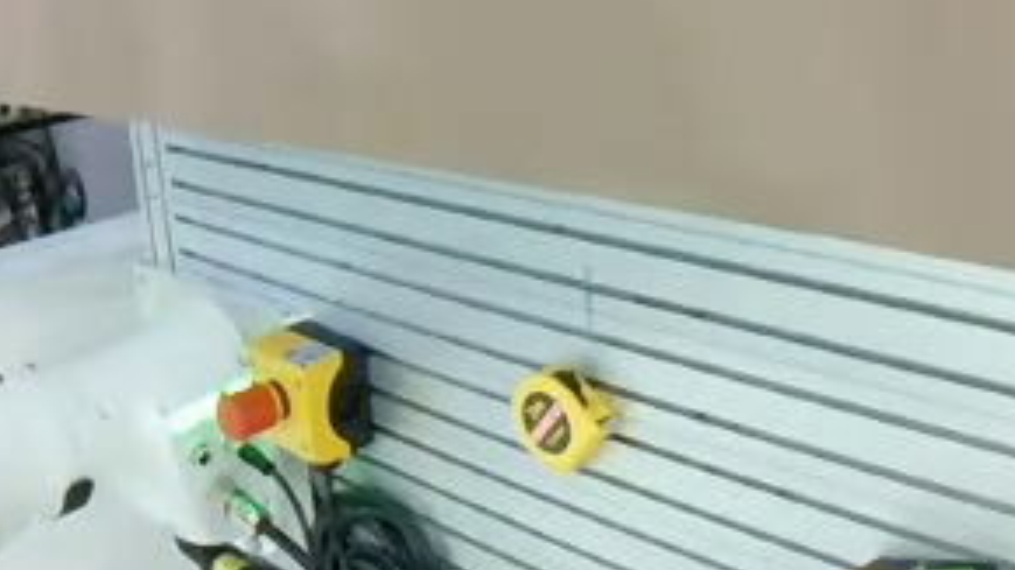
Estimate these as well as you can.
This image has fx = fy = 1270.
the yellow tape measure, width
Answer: 2.4in.
